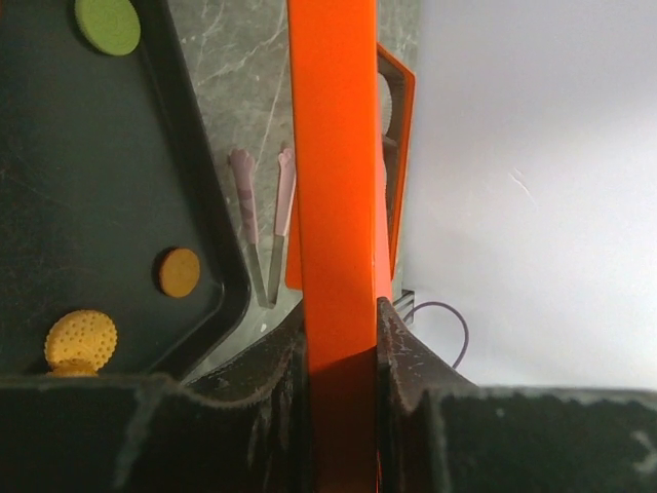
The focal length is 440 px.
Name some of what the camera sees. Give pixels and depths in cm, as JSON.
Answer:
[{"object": "black tray", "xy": [46, 154], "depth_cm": 30.7}, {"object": "small orange round", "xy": [179, 272], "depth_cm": 40.2}, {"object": "green round", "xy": [107, 23], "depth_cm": 31.9}, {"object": "dotted orange round", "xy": [80, 338], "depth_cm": 32.9}]

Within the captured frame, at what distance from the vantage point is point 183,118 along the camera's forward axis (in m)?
0.377

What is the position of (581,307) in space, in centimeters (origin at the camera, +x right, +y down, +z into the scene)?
(46.6, 11.2, 77.2)

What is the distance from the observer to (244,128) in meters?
0.458

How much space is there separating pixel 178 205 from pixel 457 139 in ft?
2.013

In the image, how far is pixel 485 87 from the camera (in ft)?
2.643

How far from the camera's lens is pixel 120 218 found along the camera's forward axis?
0.356 meters

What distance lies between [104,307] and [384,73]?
1.619 ft

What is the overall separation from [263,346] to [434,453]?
71 mm

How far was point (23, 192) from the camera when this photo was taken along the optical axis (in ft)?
0.978

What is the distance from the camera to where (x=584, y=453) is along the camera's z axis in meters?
0.029

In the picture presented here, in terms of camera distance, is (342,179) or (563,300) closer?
(342,179)

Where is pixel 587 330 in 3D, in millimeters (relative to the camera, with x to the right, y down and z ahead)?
(478, 154, 772)

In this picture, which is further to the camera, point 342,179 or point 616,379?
point 616,379

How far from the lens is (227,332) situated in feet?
1.447

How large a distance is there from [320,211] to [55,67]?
0.299 metres

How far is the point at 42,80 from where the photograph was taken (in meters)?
0.299
